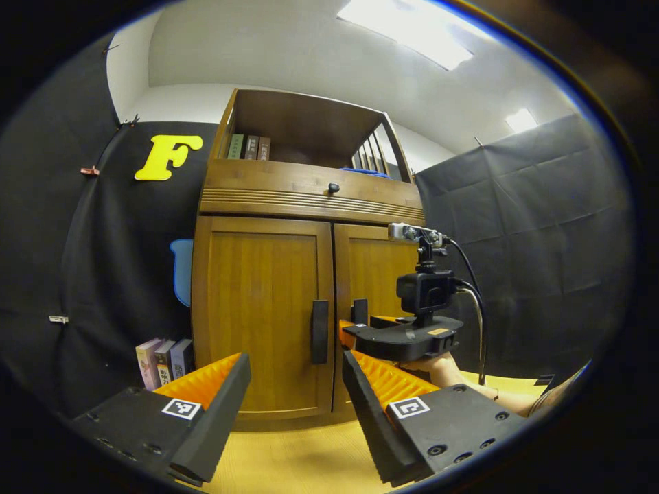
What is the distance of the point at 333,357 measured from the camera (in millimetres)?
406

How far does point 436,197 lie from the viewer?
4.507ft

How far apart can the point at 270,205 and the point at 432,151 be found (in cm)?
262.1

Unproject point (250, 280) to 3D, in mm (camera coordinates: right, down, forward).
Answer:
(-145, 70, 381)

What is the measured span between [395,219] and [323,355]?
39.5 centimetres

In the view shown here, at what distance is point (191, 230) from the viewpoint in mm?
740

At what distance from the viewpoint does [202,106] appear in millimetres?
951

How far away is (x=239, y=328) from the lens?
1.163ft

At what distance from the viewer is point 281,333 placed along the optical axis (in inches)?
15.02

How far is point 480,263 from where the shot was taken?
103.7 cm

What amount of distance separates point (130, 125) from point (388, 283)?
1.49 m

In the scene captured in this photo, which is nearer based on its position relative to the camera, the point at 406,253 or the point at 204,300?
the point at 204,300

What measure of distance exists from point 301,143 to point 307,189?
0.59 metres

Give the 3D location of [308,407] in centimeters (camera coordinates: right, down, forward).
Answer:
(-2.7, 41.3, 37.1)

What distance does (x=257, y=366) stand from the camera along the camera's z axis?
35.2 cm

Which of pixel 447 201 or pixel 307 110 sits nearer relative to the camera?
pixel 307 110

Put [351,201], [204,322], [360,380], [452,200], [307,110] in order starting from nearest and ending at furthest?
1. [360,380]
2. [204,322]
3. [351,201]
4. [307,110]
5. [452,200]

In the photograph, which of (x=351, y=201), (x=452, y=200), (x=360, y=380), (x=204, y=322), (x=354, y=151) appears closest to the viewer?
(x=360, y=380)

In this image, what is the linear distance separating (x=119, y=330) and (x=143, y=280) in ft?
0.90

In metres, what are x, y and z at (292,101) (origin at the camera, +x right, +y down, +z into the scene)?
(-0.109, -0.627, 0.650)

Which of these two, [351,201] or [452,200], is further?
[452,200]

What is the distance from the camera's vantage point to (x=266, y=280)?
39.1 centimetres

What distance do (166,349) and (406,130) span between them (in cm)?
286.6
